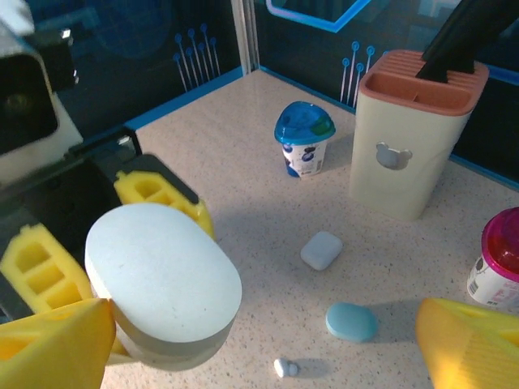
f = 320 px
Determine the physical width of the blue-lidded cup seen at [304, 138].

9.3 centimeters.

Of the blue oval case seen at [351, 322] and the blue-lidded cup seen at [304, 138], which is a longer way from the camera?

The blue-lidded cup.

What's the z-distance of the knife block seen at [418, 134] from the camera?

37.5 centimeters.

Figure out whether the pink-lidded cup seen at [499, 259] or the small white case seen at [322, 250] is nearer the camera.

The pink-lidded cup.

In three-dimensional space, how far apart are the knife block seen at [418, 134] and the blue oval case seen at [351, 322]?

23.7 centimeters.

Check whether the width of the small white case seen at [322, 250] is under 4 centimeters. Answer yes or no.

No.

